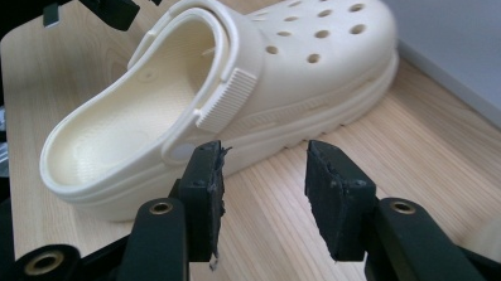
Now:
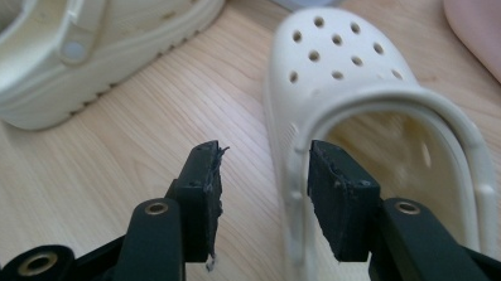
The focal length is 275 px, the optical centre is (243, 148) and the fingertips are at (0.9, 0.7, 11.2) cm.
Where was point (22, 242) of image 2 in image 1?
out of view
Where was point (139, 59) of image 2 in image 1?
[257, 155]
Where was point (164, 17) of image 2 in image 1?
[311, 108]
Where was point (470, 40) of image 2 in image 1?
out of view
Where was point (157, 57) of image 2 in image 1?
[279, 151]
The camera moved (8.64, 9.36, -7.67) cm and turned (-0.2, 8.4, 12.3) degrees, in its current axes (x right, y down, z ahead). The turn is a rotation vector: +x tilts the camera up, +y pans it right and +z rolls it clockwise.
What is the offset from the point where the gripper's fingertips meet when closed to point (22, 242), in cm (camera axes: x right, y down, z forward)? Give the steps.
In image 1: out of view, so can't triangulate
Depth by eye ≈ 21.8 cm
Right of the camera ≈ -17.7 cm
Down from the camera ≈ 7.6 cm
Offset = (right, down, depth) - fingertips = (-17.7, 7.6, 21.8) - (0.9, 0.7, 11.2) = (-18.6, 6.9, 10.6) cm
Between the fingers? no
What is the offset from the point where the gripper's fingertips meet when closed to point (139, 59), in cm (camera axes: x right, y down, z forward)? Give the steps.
In image 1: (257, 155)
Lens distortion: small
With the camera's turn undone = (257, 155) rotated by (0.2, -8.4, -12.3) degrees = (218, 155)
Parallax in y = 155 - 59 = 96 px
Pixels from centre = 155 - 148 = 7 px
Depth = (focal length × move down - pixels from centre × move ahead) / parallax = (275 × 9.36 - 7 × (-7.67)) / 96 = (2574 - (-53.69)) / 96 = 2627.69 / 96 = 27.4 cm
Right of the camera = (x - centre x) × depth / focal length = (139 - 243) × 27.4 / 275 = -10.4 cm
Down from the camera = (y - centre y) × depth / focal length = (59 - 148) × 27.4 / 275 = -8.9 cm
Offset = (right, down, depth) - fingertips = (-10.4, -8.9, 27.4) - (0.9, 0.7, 11.2) = (-11.3, -9.6, 16.2) cm
Between the fingers? no
